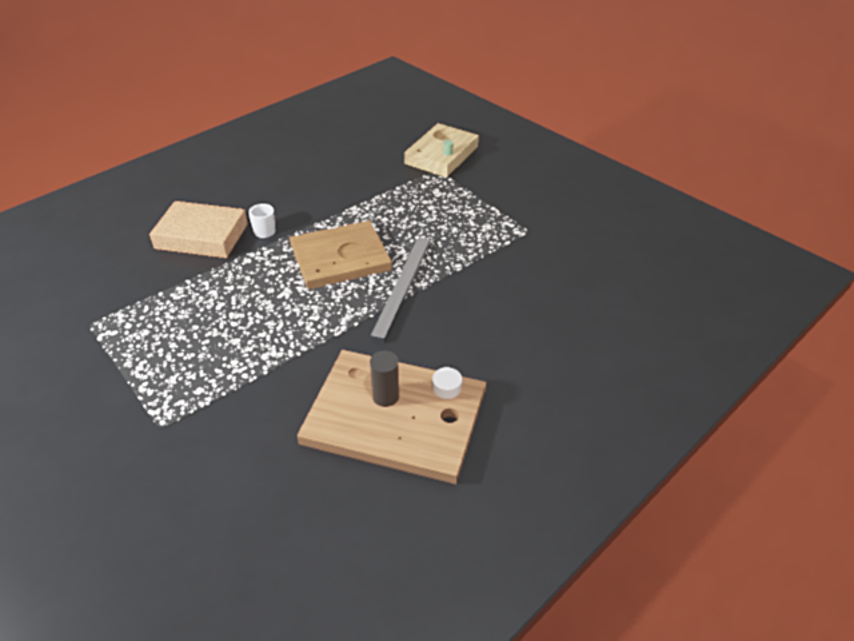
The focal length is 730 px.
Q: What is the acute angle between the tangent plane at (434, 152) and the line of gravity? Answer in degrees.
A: 89
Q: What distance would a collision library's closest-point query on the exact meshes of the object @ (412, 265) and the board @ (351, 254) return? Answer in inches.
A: 0.7
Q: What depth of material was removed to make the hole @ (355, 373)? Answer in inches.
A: 0.2
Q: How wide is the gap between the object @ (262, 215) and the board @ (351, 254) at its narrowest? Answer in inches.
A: 1.5
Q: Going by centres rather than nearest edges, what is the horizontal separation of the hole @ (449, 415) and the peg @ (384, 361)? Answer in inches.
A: 3.0
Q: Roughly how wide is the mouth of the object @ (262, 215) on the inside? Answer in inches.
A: 1.1
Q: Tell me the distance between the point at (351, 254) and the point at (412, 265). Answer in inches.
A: 3.5
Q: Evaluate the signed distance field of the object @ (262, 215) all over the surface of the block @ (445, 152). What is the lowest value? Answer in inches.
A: 10.1
